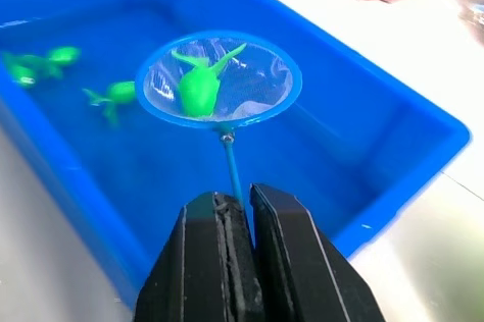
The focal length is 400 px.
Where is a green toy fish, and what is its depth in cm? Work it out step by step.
Position in the image: (97, 100)
Opposite edges: (108, 87), (115, 124)
Size in pixels = √((115 − 108)² + (124 − 87)²) = 38 px
True size ≈ 2.6 cm
Depth = focal length × true size ÷ size in pixels = 400 × 2.6 ÷ 38 = 27.4 cm
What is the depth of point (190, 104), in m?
0.185
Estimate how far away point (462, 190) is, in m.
0.312
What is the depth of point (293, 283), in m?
0.061
